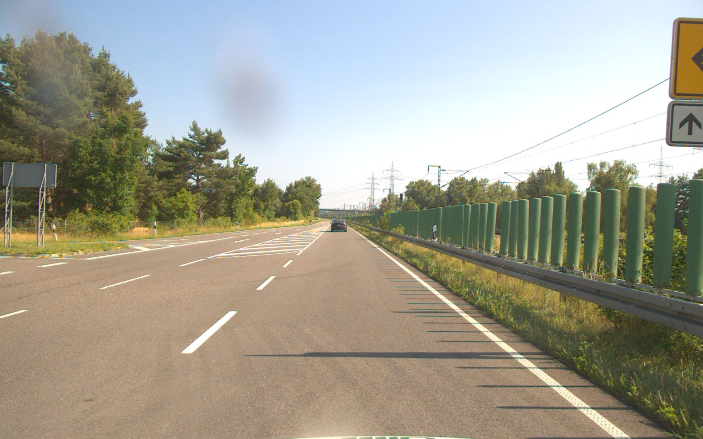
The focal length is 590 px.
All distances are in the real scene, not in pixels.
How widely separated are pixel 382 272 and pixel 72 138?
3147 cm

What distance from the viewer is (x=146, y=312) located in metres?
9.69

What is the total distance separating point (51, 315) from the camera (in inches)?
367

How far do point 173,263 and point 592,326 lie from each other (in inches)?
592

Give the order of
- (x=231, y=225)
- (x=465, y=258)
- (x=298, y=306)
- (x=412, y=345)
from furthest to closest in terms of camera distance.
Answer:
(x=231, y=225) > (x=465, y=258) > (x=298, y=306) > (x=412, y=345)

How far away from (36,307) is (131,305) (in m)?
1.52

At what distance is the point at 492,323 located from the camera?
892cm

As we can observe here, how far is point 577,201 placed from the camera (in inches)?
381

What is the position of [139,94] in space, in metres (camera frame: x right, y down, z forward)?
(-19.18, -10.81, 53.76)

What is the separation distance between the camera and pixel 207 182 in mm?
67233

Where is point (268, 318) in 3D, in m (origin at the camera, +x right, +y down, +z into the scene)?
(-1.27, 1.46, 9.16)

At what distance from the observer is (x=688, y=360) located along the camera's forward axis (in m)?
5.98

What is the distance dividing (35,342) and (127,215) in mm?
38427

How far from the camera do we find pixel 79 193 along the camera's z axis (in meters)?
49.2

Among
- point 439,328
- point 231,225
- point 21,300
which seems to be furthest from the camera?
point 231,225

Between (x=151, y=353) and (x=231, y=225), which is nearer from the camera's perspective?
(x=151, y=353)

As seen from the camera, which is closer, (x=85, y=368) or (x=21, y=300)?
(x=85, y=368)

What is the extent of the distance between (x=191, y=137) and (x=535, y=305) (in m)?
64.6

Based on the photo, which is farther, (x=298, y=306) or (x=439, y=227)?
(x=439, y=227)

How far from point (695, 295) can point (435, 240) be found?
15273 millimetres

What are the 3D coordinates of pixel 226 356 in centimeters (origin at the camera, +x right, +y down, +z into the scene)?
(-142, 148, 676)

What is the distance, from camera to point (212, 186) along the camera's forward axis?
66.3m

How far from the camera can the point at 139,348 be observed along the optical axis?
23.0ft
